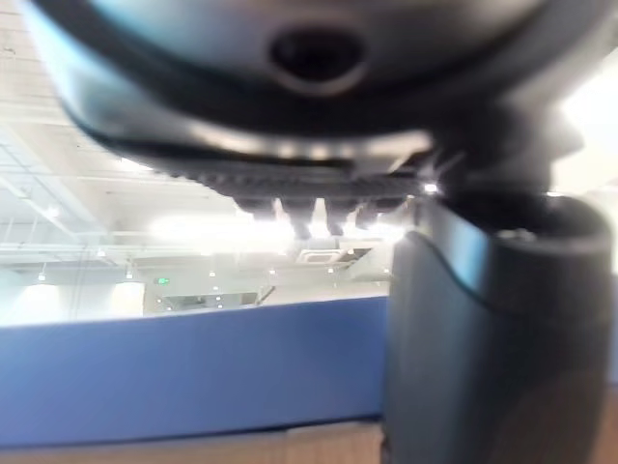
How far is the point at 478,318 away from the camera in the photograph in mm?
48

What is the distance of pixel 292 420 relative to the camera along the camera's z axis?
0.097 meters

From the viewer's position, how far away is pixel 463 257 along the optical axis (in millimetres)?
48

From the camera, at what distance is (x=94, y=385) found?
0.328ft

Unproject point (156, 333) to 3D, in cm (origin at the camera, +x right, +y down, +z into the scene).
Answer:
(-6.1, 3.0, 10.7)

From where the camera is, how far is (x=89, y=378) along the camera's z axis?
0.101 meters

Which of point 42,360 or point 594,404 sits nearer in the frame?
point 594,404

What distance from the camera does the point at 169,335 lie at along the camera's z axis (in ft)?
0.350

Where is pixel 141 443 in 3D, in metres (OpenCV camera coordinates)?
(-0.058, 0.061, 0.093)

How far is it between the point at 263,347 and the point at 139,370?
44 mm

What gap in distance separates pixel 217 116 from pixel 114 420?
0.346 feet

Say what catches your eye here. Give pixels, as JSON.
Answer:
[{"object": "blue band", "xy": [194, 371]}]

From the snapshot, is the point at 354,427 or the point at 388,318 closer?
the point at 388,318

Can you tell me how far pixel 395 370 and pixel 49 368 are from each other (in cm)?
12.0

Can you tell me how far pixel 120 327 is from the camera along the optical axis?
108mm

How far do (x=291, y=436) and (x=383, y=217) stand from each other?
7.7 centimetres

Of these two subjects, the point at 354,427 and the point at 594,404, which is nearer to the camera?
the point at 594,404

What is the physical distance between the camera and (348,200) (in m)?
0.076
